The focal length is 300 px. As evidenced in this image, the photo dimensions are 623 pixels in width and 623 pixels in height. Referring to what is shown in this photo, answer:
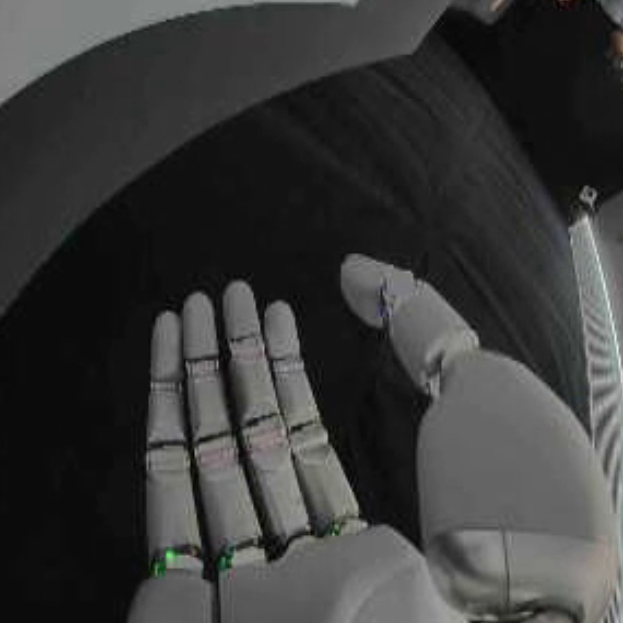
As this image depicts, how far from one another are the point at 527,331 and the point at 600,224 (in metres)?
2.385

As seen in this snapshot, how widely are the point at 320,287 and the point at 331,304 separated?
0.041 meters

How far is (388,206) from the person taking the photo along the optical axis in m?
0.920

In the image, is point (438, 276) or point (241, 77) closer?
point (241, 77)

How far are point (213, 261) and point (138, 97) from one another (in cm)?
42.1

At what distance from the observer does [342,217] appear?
0.802 m

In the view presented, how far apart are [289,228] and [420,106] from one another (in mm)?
1144

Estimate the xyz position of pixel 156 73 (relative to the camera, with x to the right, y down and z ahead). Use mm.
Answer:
(-110, -132, 171)

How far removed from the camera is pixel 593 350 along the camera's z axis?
5.023ft

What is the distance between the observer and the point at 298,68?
330 mm

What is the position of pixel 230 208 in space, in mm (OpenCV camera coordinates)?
(-182, -184, 649)

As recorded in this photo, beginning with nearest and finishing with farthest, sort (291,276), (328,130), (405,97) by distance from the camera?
1. (291,276)
2. (328,130)
3. (405,97)

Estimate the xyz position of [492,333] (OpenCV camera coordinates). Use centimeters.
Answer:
(68.9, 5.3, 99.0)

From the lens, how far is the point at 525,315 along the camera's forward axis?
1186 millimetres

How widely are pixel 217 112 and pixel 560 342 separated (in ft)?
6.311

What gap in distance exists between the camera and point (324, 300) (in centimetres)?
68.0

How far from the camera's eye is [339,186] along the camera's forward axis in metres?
0.839

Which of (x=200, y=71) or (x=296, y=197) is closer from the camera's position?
(x=200, y=71)

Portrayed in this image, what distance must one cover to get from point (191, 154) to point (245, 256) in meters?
0.253

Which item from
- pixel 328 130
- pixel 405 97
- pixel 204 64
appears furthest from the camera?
pixel 405 97

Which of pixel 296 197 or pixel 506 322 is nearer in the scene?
pixel 296 197

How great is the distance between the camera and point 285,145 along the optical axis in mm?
800

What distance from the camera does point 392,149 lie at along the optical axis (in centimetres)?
106.2
